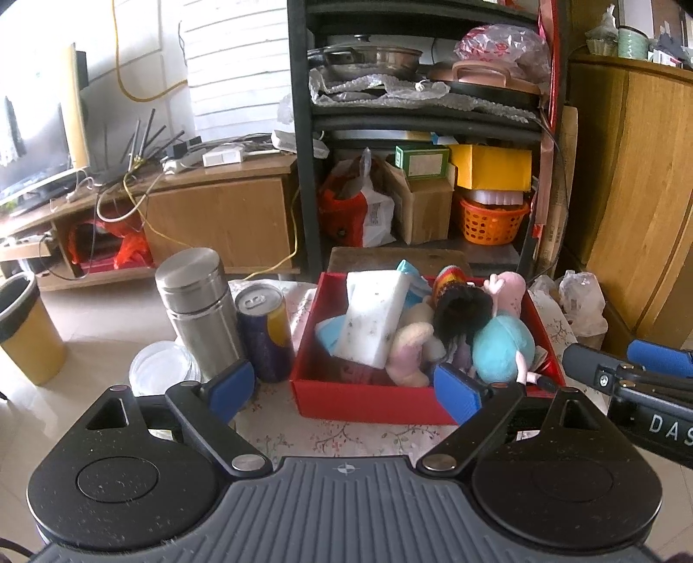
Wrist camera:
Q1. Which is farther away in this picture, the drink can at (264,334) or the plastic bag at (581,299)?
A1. I think the plastic bag.

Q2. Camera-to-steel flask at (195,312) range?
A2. I'd say 0.256 m.

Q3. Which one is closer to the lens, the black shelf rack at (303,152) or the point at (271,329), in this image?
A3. That would be the point at (271,329).

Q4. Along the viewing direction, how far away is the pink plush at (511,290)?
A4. Depth: 0.370 m.

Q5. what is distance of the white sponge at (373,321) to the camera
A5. The depth is 0.320 m.

